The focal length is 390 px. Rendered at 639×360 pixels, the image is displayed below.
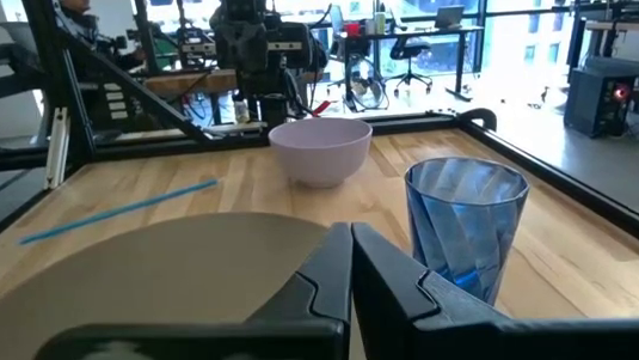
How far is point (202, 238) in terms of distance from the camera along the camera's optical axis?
453 mm

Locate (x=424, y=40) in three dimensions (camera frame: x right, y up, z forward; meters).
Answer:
(1.080, 1.436, 3.980)

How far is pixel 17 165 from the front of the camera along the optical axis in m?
0.714

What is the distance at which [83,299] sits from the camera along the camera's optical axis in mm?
366

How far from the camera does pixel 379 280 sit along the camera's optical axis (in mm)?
77

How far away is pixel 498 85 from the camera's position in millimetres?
4361

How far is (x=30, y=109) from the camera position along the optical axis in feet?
10.751

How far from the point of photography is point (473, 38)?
4286 mm

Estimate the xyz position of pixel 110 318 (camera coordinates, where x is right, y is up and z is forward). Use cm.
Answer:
(-18.4, -12.2, 34.2)

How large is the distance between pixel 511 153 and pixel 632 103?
10.599 feet

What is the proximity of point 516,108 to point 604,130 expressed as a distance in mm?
931

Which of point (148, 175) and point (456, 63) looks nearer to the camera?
point (148, 175)

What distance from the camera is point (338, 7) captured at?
3883 millimetres

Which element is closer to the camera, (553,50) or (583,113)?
(583,113)

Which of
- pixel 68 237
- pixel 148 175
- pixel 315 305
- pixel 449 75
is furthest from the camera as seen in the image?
pixel 449 75

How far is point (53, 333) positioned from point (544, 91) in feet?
14.909

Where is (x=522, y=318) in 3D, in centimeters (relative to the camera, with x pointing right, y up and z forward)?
(16.4, -11.2, 31.2)

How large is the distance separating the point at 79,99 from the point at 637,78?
143.93 inches

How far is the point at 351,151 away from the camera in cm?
51.0

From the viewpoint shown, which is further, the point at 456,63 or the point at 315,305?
the point at 456,63

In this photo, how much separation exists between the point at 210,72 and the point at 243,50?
122.9 cm

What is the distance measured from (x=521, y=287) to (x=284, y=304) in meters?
0.344

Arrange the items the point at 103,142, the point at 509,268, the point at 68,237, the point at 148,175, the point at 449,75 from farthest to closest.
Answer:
the point at 449,75, the point at 103,142, the point at 148,175, the point at 68,237, the point at 509,268
